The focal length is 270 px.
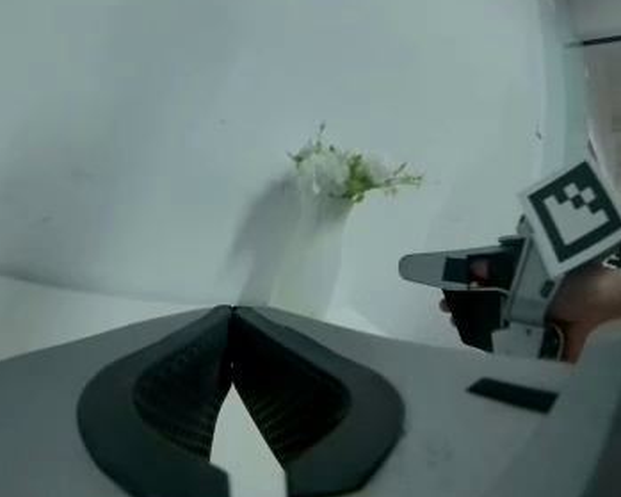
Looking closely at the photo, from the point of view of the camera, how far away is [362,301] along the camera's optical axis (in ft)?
2.273

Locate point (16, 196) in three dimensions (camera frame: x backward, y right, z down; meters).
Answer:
(-0.265, -0.464, -0.053)

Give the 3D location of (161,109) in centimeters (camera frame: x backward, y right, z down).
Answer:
(-34.0, -23.1, -21.6)

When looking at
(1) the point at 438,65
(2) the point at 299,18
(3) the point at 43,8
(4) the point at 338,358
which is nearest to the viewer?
(4) the point at 338,358

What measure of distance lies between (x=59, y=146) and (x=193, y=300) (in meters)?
0.360

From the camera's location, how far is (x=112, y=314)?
33.2cm

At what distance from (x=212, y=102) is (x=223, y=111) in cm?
2.4

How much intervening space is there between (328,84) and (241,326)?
505 millimetres

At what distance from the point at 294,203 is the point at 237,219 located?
0.116 meters

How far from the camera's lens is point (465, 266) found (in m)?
0.241

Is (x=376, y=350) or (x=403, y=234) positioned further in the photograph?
(x=403, y=234)

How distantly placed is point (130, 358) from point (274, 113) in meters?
0.460

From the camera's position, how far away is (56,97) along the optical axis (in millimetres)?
246

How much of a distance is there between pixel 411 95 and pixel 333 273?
460 millimetres

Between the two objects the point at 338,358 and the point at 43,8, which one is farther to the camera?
the point at 43,8

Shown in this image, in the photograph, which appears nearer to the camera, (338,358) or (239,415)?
(338,358)

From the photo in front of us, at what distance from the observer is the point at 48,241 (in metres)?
0.317

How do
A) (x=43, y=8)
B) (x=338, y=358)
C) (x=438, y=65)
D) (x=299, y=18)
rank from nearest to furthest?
(x=338, y=358)
(x=43, y=8)
(x=299, y=18)
(x=438, y=65)

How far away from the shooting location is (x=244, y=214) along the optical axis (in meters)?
0.474

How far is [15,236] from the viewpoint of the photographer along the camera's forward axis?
11.11 inches

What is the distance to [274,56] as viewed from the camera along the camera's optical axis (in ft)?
1.308

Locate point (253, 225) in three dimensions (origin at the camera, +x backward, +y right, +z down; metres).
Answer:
(-0.490, -0.103, -0.041)

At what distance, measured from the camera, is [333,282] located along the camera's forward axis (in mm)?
466
